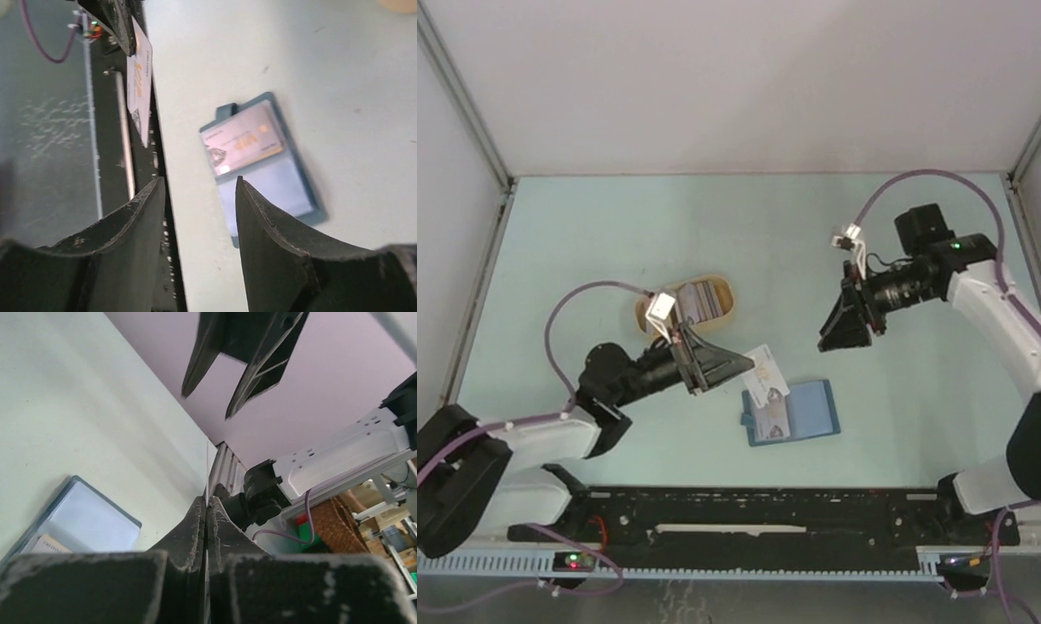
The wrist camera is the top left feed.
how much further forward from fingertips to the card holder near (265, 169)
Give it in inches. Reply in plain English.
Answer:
Approximately 4.3 inches.
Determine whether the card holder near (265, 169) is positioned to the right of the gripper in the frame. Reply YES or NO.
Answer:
YES
